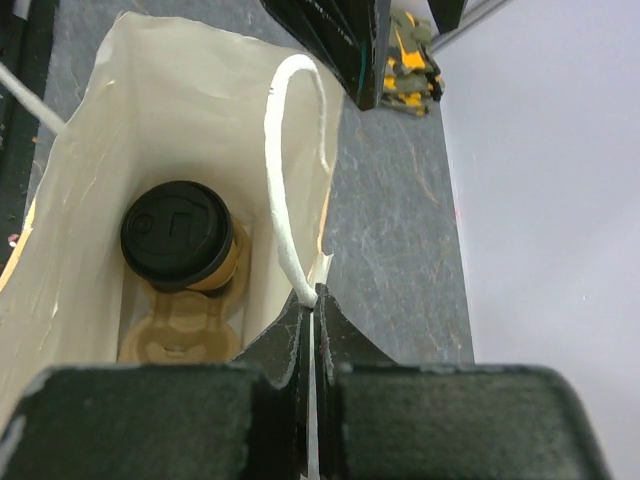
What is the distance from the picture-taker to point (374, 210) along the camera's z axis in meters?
0.65

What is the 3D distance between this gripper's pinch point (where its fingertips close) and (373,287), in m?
0.47

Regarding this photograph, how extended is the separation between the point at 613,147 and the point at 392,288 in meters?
0.42

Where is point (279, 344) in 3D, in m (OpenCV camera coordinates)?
(-0.009, 0.024, 0.089)

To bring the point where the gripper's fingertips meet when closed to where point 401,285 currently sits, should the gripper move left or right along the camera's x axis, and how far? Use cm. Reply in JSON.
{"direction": "right", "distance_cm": 14.0}

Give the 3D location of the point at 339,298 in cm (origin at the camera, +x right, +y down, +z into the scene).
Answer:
(3.0, 8.2, 56.0)

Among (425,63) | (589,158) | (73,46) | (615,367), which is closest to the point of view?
(73,46)

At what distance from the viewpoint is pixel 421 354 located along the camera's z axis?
641mm

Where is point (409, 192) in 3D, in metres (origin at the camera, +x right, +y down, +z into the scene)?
(0.169, -0.090, 0.723)

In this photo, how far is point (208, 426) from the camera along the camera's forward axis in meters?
0.03

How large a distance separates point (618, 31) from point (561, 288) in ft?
1.42

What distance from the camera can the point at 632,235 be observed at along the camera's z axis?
58.5 cm

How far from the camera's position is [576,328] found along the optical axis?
62.4cm

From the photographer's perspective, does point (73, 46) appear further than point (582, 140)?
No

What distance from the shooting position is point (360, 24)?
17.1cm

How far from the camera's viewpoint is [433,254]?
0.72 m

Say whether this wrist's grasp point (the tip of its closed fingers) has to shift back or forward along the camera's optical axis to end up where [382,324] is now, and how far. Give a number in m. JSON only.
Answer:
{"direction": "forward", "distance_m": 0.452}

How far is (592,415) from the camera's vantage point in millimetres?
590

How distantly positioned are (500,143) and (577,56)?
7.27 inches

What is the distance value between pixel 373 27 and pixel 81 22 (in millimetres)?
409

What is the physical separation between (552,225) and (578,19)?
0.37 metres

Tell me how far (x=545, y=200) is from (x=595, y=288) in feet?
0.56

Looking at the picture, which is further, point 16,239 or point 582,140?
point 582,140

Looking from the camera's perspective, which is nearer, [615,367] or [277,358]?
[277,358]

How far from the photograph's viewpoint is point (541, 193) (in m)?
0.69

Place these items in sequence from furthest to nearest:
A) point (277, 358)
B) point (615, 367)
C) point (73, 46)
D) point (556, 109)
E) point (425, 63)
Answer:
1. point (425, 63)
2. point (556, 109)
3. point (615, 367)
4. point (73, 46)
5. point (277, 358)

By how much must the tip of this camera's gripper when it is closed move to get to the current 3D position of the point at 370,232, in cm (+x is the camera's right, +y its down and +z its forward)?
(8.6, -3.4, 48.2)
